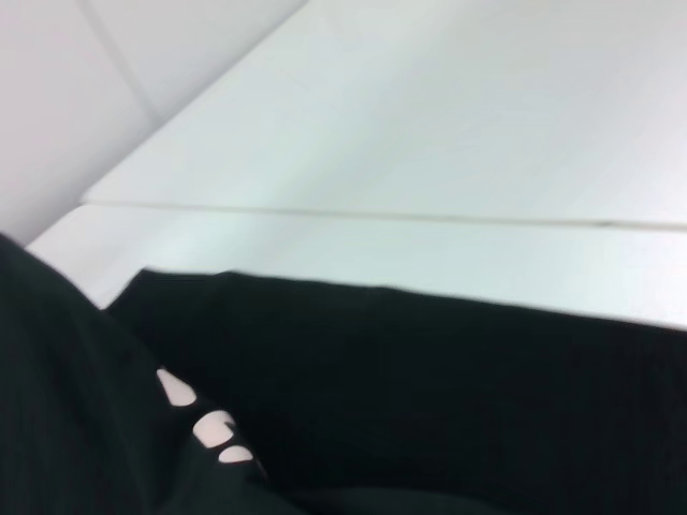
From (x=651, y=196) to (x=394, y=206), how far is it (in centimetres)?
19.4

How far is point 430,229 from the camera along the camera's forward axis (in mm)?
488

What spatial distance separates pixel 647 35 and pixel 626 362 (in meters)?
0.365

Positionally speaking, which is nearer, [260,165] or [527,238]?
[527,238]

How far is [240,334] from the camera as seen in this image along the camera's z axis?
0.486 m

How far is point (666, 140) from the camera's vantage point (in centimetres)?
45.3

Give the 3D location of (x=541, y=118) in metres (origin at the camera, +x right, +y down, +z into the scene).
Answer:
(0.158, -0.116, 0.541)

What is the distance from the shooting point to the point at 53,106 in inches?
34.63

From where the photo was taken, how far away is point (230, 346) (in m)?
0.479

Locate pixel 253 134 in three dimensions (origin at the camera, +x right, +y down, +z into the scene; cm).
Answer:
(-11.7, -15.1, 78.9)

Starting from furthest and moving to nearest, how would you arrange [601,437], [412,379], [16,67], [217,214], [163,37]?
1. [163,37]
2. [16,67]
3. [217,214]
4. [412,379]
5. [601,437]

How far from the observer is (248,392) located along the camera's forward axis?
434 millimetres

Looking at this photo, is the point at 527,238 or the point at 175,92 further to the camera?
the point at 175,92

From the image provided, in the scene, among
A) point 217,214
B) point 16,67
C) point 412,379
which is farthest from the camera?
point 16,67

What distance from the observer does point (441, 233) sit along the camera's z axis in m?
0.478

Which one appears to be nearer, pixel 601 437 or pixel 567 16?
pixel 601 437

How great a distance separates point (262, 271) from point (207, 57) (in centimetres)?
61.6

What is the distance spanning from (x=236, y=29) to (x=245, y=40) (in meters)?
0.023

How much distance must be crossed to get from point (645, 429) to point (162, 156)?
2.353ft

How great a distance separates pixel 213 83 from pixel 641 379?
0.886 metres

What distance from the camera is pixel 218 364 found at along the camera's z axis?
470 mm

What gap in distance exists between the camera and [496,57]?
66.9 cm

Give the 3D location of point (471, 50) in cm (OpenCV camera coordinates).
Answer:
(13.1, -22.5, 70.7)
